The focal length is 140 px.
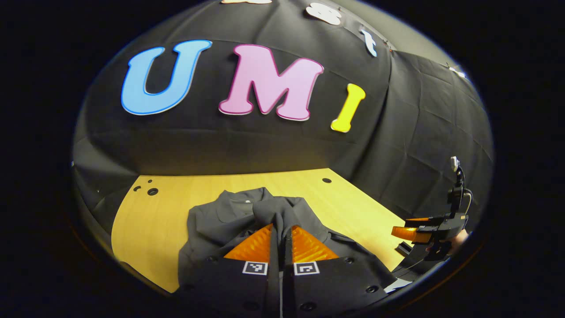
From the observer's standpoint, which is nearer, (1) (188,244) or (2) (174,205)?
(1) (188,244)

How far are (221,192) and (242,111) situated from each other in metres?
0.354

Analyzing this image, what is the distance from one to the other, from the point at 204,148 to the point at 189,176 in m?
0.188

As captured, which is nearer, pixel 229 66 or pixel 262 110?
pixel 229 66

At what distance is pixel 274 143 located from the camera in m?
0.599

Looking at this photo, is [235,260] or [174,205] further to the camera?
[174,205]

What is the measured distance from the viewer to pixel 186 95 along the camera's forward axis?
328mm

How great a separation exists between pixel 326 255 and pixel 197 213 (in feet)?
1.442

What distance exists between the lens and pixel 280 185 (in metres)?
0.631

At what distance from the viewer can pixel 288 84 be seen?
44.6 cm

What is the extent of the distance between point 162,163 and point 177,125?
0.690 ft

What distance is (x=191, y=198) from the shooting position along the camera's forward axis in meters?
0.432

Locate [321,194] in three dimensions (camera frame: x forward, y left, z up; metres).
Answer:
(0.612, -0.176, -0.161)

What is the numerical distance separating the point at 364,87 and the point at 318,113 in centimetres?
36.2

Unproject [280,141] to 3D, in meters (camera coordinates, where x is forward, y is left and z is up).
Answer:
(0.605, 0.006, 0.105)

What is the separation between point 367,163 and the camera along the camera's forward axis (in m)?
0.833

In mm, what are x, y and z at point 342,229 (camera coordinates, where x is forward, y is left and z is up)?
(418, -213, -265)

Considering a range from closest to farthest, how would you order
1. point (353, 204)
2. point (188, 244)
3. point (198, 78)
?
point (188, 244) → point (198, 78) → point (353, 204)

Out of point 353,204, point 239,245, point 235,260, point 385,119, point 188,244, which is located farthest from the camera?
point 385,119

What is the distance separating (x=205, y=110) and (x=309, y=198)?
1.817ft

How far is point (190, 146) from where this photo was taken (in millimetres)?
457

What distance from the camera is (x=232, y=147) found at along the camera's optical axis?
0.537 meters

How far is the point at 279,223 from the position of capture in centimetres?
13.1
